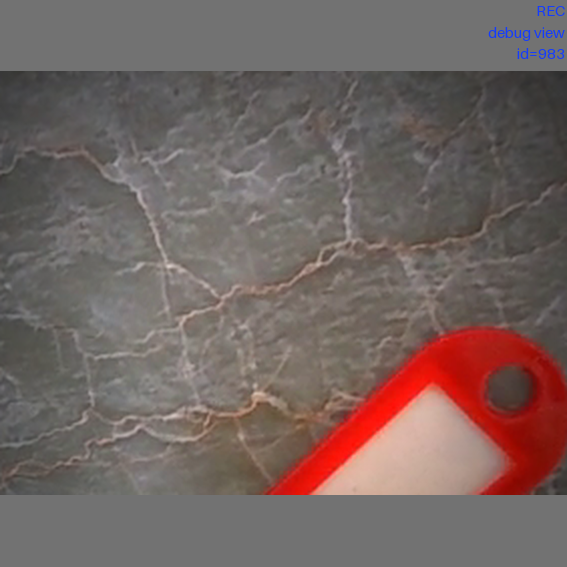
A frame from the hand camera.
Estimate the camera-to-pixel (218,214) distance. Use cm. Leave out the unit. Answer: 9.7
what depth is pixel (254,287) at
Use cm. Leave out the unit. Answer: 9.8
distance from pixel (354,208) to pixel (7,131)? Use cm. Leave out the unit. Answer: 4.4
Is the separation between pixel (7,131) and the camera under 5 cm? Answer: No.
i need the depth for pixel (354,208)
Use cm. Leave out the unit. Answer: 9.6
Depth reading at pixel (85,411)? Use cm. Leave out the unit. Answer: 10.2
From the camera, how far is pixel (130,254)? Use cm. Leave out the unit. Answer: 9.9
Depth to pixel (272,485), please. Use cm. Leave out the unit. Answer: 10.1
